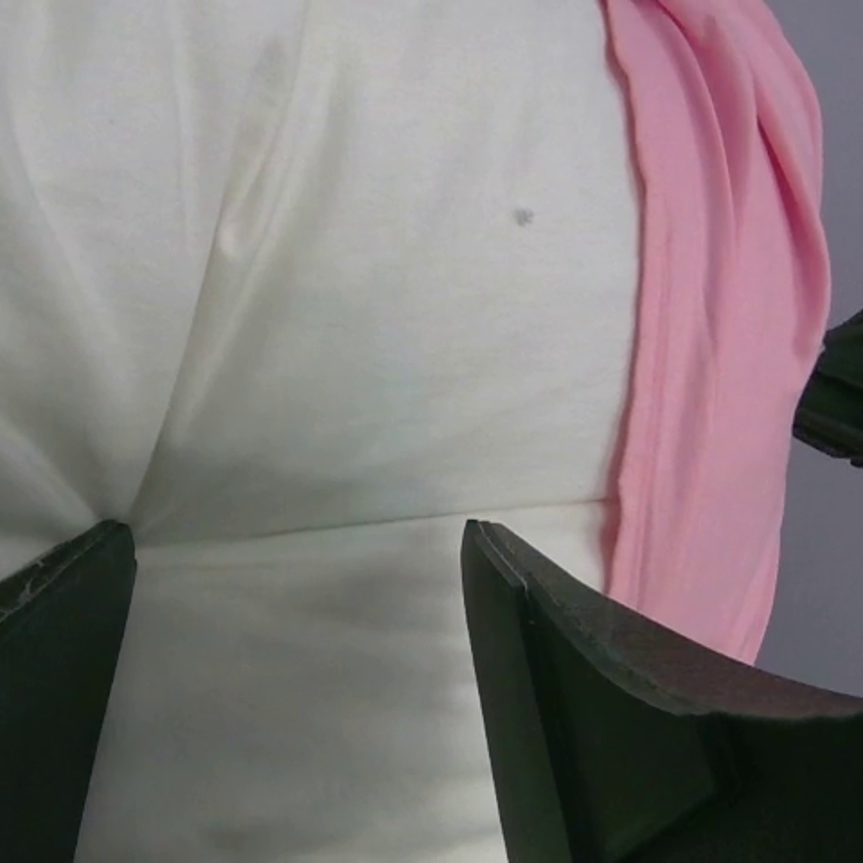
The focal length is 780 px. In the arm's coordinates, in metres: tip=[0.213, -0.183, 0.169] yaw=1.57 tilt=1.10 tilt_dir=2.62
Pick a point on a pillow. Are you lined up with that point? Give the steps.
Pillow: pixel (106, 270)
Going straight down, the gripper lands at: (296, 538)
Offset right in the picture ≈ -0.038 m
Offset up in the picture ≈ 0.046 m
Picture right, in the arm's axes = (cos(yaw), sin(yaw)) = (cos(1.57), sin(1.57)) = (0.001, 1.000)
Picture up, in the arm's axes = (-sin(yaw), cos(yaw)) = (-1.000, 0.001)
Move = offset right * picture right + offset up * picture up = -0.038 * (0.001, 1.000) + 0.046 * (-1.000, 0.001) = (-0.046, -0.038) m
New position = tip + move = (0.213, -0.183) + (-0.046, -0.038) = (0.167, -0.221) m
Length of the move = sqrt((-0.046)^2 + (-0.038)^2) = 0.060 m
Lined up (within 0.02 m)? 0.060 >= 0.02, so no
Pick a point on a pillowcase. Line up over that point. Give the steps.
Pillowcase: pixel (716, 270)
Going straight down, the gripper lands at: (296, 538)
Offset right in the picture ≈ 0.106 m
Offset up in the picture ≈ 0.061 m
Picture right, in the arm's axes = (cos(yaw), sin(yaw)) = (cos(1.57), sin(1.57)) = (0.001, 1.000)
Picture up, in the arm's axes = (-sin(yaw), cos(yaw)) = (-1.000, 0.001)
Move = offset right * picture right + offset up * picture up = 0.106 * (0.001, 1.000) + 0.061 * (-1.000, 0.001) = (-0.061, 0.106) m
New position = tip + move = (0.213, -0.183) + (-0.061, 0.106) = (0.152, -0.077) m
Length of the move = sqrt((-0.061)^2 + 0.106^2) = 0.122 m
Lined up to begin with (within 0.02 m)? 0.122 >= 0.02, so no
